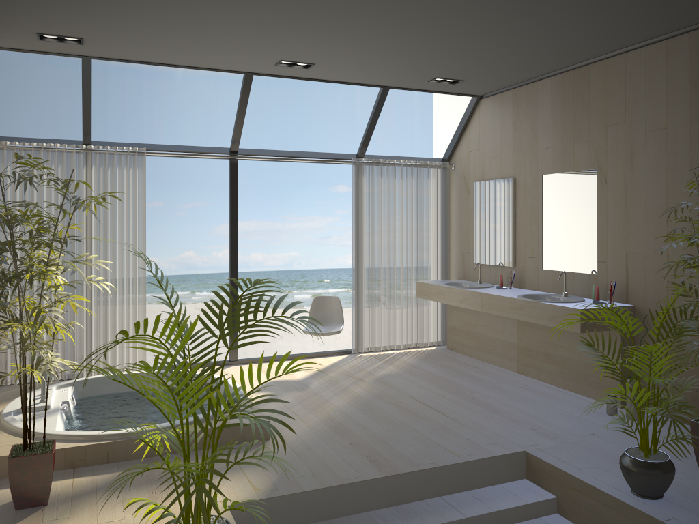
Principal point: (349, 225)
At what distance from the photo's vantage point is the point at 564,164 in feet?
17.3

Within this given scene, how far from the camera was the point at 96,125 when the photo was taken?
1490cm

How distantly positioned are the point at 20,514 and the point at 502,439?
277cm

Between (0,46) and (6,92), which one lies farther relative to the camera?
(6,92)

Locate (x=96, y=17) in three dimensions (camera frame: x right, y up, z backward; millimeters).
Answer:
(-1660, 1368, -3966)

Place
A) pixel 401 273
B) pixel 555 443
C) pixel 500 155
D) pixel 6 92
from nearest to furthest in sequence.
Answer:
pixel 555 443 < pixel 500 155 < pixel 401 273 < pixel 6 92

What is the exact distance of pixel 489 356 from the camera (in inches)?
238

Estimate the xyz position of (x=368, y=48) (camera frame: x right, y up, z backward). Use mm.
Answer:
(151, 1371, -4680)

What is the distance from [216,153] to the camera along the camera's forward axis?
5.92 metres

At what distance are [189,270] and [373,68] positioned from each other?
11756mm

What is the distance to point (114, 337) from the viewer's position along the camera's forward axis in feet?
17.9

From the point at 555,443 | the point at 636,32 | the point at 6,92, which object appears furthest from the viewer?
the point at 6,92

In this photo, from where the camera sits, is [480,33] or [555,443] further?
[480,33]

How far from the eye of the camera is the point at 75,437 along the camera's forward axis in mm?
3538

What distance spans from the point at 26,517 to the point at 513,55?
4447mm

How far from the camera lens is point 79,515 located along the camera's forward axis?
2888 mm

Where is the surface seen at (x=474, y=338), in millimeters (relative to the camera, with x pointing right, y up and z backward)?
(1297, -1170, -6289)

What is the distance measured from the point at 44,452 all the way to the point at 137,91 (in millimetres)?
13750

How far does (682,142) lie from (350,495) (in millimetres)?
3241

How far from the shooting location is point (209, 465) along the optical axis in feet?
7.16

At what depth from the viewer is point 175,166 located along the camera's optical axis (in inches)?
620

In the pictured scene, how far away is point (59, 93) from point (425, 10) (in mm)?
13042

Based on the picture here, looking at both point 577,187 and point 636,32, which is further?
point 577,187
